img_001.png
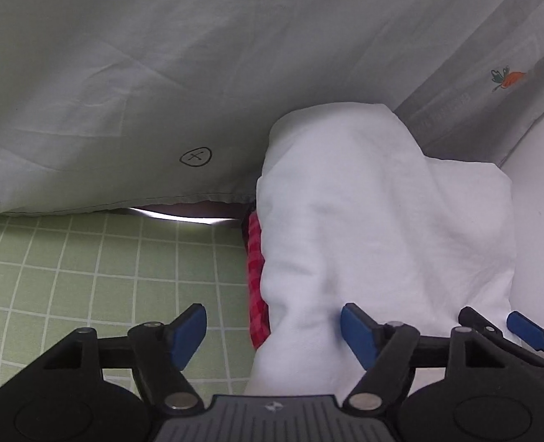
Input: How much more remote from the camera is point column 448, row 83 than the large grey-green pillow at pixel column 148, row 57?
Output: 5.4 centimeters
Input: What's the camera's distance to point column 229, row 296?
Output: 22.9 centimeters
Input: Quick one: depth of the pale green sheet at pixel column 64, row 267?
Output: 19.4 centimeters
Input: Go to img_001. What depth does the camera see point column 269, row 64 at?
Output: 18.8 centimeters
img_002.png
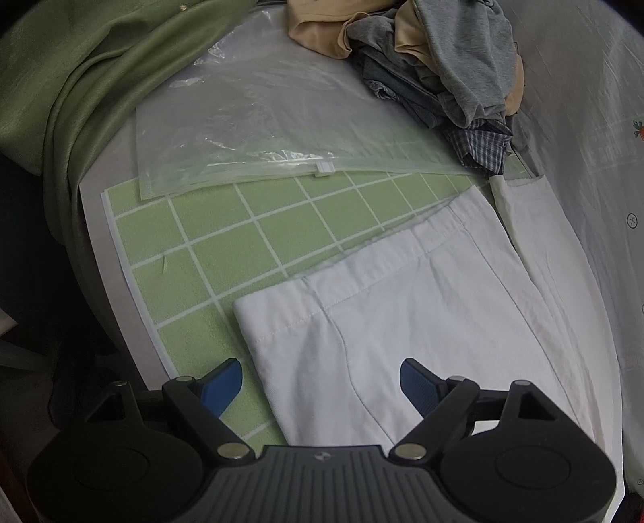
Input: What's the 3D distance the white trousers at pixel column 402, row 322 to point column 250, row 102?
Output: 22.3 centimeters
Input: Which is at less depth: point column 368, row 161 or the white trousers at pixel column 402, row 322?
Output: the white trousers at pixel column 402, row 322
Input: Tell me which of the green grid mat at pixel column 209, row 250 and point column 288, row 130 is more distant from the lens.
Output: point column 288, row 130
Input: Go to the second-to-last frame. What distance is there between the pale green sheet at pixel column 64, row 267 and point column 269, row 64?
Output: 20.6 centimeters
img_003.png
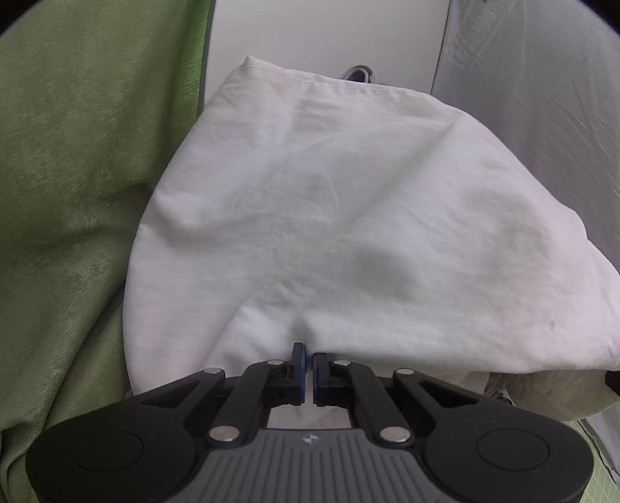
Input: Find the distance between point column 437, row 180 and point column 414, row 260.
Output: 5.7 centimeters
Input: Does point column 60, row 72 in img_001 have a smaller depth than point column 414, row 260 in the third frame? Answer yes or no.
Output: no
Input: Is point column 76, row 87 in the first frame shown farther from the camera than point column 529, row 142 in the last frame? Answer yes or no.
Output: no
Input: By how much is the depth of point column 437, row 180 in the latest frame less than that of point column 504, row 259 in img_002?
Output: 14.8 centimeters
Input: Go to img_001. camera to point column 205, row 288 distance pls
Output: 22.7 centimeters
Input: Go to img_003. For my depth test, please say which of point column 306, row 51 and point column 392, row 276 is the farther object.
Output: point column 306, row 51
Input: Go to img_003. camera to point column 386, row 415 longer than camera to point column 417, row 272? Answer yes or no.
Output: no
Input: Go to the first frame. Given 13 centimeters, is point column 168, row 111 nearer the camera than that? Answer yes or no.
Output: no
